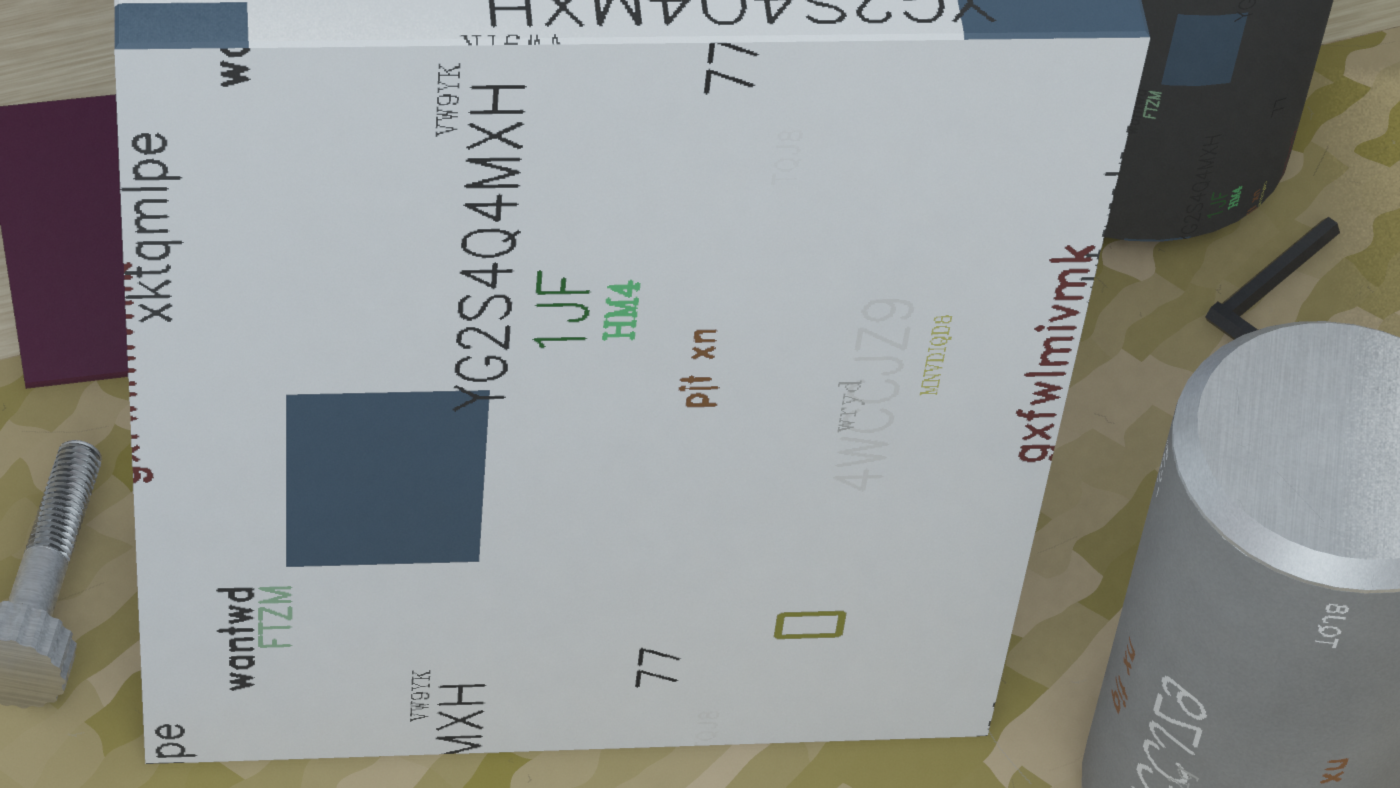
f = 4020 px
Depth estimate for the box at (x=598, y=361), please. 29.6 inches.
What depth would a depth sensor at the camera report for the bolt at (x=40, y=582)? 33.3 inches.
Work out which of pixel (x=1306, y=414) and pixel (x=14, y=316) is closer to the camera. Pixel (x=1306, y=414).
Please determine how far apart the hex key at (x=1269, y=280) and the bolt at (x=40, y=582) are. 11.7 inches.
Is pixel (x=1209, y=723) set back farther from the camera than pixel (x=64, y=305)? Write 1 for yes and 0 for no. 0
